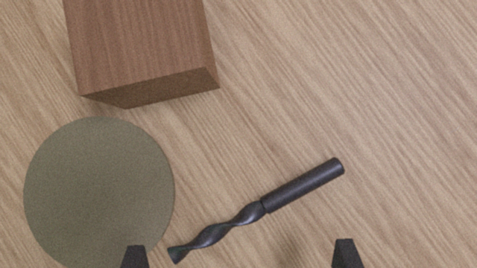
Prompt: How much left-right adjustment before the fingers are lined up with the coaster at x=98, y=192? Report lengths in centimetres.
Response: Estimate: 7.7cm left.

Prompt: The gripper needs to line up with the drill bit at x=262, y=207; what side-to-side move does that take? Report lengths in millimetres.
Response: About 12mm right.

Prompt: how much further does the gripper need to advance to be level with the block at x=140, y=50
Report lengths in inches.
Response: 1.8in more.

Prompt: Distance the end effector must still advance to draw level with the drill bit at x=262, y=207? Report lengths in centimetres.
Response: It's 3.5cm.

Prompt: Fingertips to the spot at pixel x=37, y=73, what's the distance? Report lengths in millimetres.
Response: About 156mm from the spot at pixel x=37, y=73.

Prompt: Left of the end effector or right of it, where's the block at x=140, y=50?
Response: Left.

